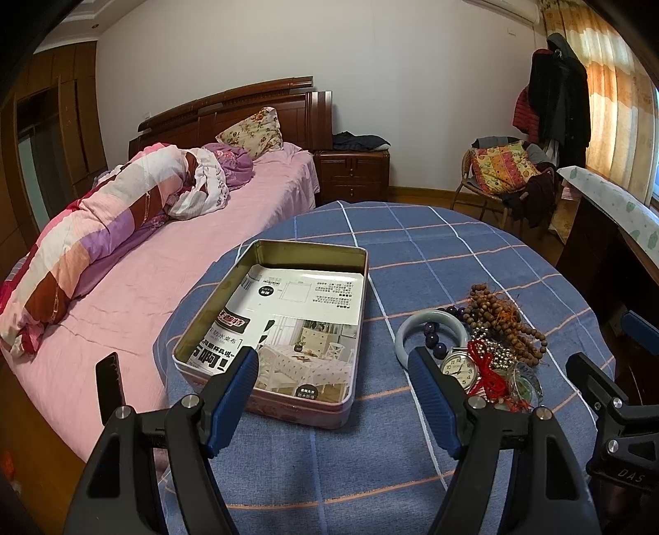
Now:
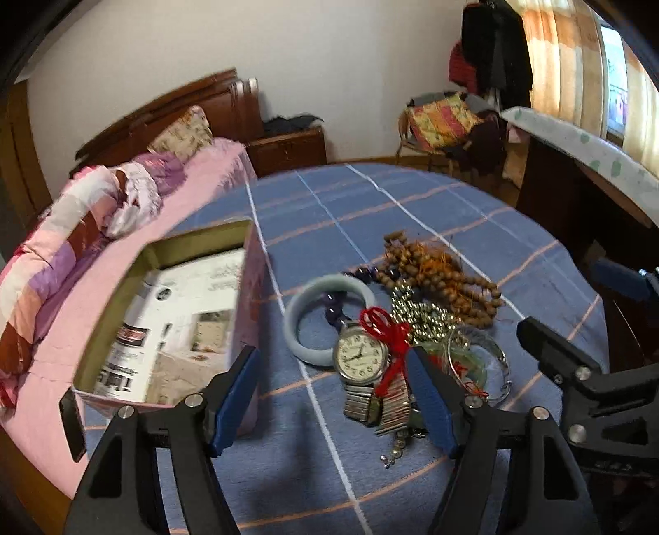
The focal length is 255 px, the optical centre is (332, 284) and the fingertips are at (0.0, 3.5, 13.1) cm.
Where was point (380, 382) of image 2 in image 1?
[469, 392]
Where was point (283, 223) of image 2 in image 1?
[379, 252]
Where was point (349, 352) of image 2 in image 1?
[452, 368]
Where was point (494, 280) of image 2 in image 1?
[542, 332]
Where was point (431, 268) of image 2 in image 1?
[503, 317]
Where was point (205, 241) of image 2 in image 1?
[314, 255]
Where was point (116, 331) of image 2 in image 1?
[217, 312]
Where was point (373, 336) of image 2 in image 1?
[471, 360]
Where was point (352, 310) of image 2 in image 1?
[443, 338]
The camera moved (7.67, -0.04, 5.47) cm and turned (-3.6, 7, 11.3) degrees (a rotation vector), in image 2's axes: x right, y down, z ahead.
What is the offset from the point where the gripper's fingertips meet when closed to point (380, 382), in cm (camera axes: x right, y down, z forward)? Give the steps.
In image 1: (469, 392)
Lens distortion: too large to triangulate
Estimated depth ≈ 13.5 cm
Right of the camera ≈ 2.8 cm
Down from the camera ≈ 5.6 cm
Offset = (right, down, depth) - fingertips = (2.8, 5.6, 13.5) - (0.0, 3.5, 13.1) = (2.8, 2.1, 0.4) cm
Between the fingers? no
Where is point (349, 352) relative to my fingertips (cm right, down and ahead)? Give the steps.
In image 1: (452, 368)
Lens distortion: too large to triangulate
Estimated depth ≈ 14.8 cm
Right of the camera = (x - centre x) · depth / focal length = (349 - 332) · 14.8 / 255 = 1.0 cm
Down from the camera = (y - centre y) · depth / focal length = (352 - 284) · 14.8 / 255 = 3.9 cm
Offset = (right, down, depth) - fingertips = (1.0, 3.9, 14.8) - (0.0, 3.5, 13.1) = (1.0, 0.4, 1.7) cm
Between the fingers? no
